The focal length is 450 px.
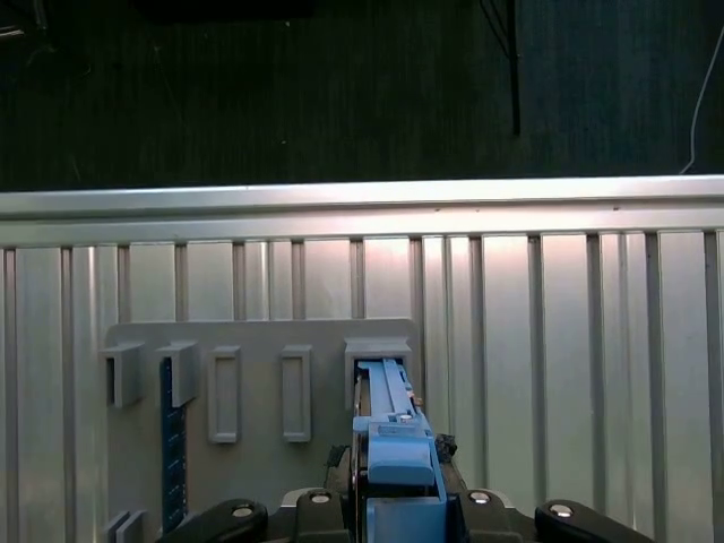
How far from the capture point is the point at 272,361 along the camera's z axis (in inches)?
11.42

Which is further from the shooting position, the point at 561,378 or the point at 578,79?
the point at 578,79

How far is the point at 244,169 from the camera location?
1.116 metres

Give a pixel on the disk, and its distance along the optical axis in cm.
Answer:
[389, 437], 13.2 cm

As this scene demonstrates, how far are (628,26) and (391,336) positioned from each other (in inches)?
50.06

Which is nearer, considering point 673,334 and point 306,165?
point 673,334

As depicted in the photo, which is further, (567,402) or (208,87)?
(208,87)

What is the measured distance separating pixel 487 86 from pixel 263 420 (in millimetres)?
1076

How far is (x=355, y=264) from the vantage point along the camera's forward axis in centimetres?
30.2

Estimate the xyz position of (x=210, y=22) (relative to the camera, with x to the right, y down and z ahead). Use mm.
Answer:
(-382, -643, 1119)

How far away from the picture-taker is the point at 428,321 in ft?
0.983

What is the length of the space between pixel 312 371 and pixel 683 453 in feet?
0.835

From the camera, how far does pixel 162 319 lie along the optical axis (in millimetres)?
299

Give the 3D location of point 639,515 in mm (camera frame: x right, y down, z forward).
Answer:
(187, 160, 297)

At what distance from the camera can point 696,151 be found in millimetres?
1126

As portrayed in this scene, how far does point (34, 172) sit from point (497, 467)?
4.290 ft

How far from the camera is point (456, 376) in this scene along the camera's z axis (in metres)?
0.299

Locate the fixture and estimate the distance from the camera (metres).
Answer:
[261,338], 0.291 metres

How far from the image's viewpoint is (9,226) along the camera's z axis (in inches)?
11.86
